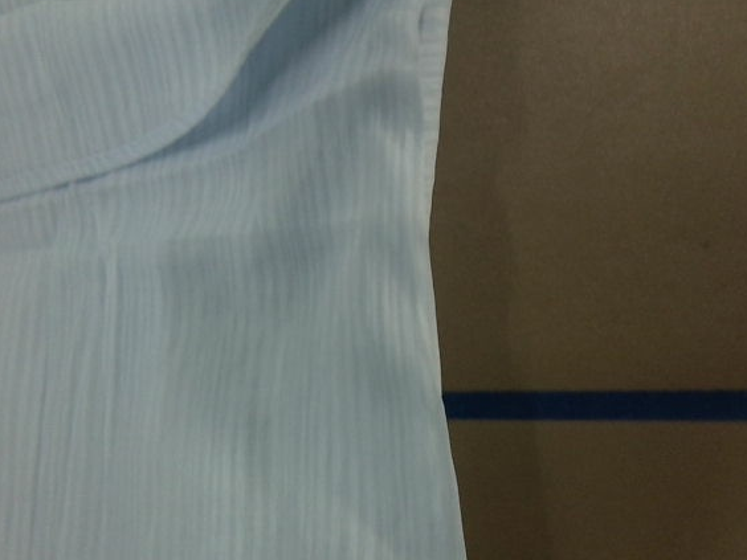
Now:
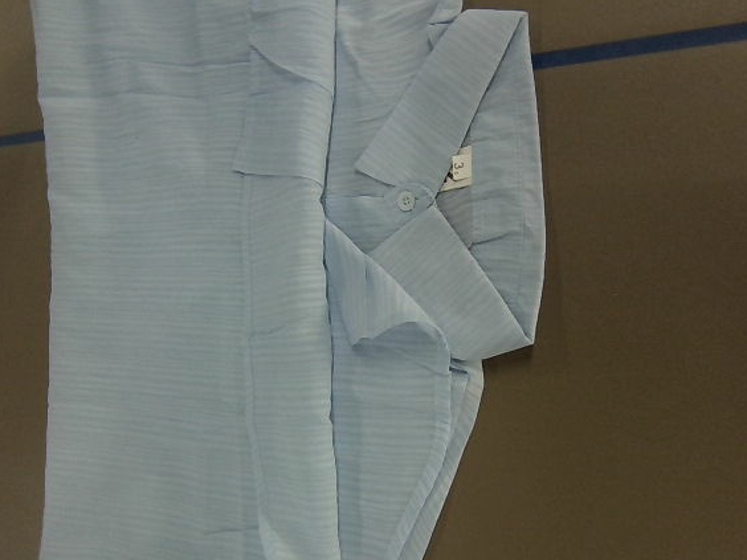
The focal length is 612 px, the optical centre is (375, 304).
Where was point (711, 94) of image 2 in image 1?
[674, 515]
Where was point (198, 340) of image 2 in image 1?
out of view
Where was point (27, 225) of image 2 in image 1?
out of view
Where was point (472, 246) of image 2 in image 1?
out of view
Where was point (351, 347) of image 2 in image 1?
out of view
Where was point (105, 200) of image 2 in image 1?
out of view
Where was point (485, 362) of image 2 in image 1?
out of view
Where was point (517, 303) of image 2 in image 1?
out of view
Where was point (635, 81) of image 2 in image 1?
[547, 473]
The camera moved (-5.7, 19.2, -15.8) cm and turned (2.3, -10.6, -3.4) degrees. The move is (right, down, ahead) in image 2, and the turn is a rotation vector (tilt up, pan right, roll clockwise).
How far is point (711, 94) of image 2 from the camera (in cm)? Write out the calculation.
In image 1: (674, 515)
Lens distortion: small
Without the rotation = (674, 515) rotated by (-2.3, 10.6, 3.4) degrees = (820, 594)
Shift in y = 594 − 94 = 500 px
Pixels from centre = 594 − 304 = 290 px
Depth = (focal length × move down − pixels from centre × move ahead) / shift = (612 × 19.2 − 290 × (-15.8)) / 500 = (11750.4 − (-4582)) / 500 = 16332.4 / 500 = 32.7 cm
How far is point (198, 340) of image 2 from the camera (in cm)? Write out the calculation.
In image 1: out of view, so can't triangulate
Estimated depth ≈ 44.0 cm
